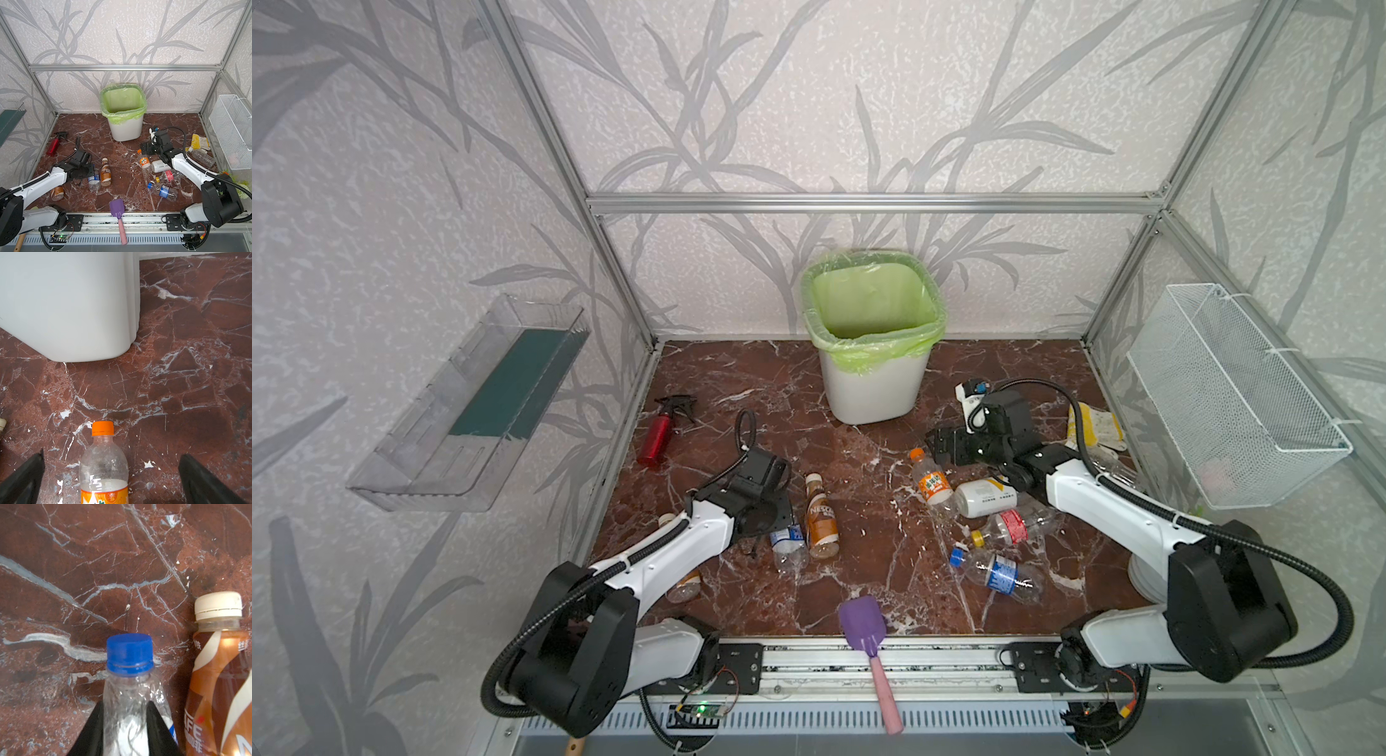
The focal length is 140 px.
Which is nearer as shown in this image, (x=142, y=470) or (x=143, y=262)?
(x=142, y=470)

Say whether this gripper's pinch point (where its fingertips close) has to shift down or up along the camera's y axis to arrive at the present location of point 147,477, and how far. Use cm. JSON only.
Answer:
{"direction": "down", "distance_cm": 7.6}

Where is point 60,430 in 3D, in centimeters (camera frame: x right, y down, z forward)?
(-11.7, 8.6, 23.7)

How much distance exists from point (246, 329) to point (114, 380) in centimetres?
22.2

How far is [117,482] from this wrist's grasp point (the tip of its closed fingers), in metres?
0.09

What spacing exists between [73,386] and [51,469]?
0.437ft

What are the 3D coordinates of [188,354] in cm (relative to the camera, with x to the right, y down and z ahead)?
(10.0, -3.6, 24.8)

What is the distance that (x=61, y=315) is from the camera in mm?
148

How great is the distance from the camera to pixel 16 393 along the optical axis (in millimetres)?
279

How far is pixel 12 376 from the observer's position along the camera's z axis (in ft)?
0.97

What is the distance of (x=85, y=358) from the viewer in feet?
0.80

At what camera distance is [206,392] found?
22.3cm

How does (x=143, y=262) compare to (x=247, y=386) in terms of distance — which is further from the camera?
(x=143, y=262)

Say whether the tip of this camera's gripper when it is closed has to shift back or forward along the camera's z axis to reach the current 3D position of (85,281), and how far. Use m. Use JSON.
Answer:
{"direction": "forward", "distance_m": 0.025}

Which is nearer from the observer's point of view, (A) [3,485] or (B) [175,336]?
(A) [3,485]

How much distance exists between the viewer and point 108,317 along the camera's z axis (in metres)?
0.16

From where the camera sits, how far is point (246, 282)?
0.28 m

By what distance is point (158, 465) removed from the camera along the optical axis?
200 millimetres

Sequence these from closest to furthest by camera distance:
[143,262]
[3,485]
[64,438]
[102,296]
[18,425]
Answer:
[3,485], [102,296], [64,438], [18,425], [143,262]

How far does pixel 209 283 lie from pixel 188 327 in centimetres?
10.0

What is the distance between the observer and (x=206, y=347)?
0.25 meters

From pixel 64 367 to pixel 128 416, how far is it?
161 millimetres

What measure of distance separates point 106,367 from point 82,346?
6.8 cm

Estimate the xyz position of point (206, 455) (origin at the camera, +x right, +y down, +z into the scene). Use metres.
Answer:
(0.102, 0.094, 0.197)

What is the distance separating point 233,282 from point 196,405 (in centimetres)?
22.6

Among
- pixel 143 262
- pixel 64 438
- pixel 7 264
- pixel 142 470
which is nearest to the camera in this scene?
pixel 7 264

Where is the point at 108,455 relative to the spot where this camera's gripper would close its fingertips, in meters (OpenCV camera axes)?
(-0.010, 0.037, 0.076)
